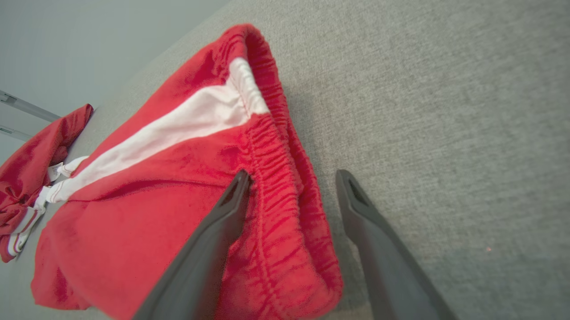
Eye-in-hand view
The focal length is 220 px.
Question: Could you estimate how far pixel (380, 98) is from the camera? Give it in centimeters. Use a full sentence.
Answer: The depth of pixel (380, 98) is 10.1 centimeters.

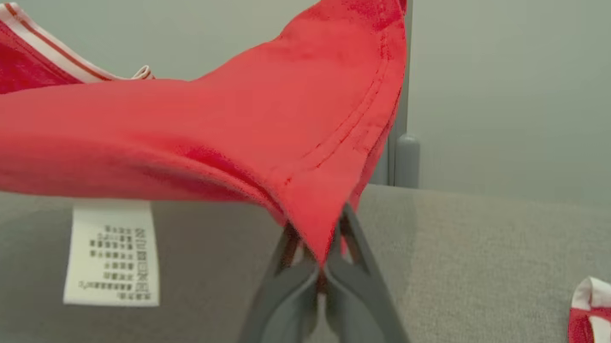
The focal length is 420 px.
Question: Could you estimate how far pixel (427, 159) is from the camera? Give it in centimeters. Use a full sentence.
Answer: The depth of pixel (427, 159) is 69.3 centimeters.

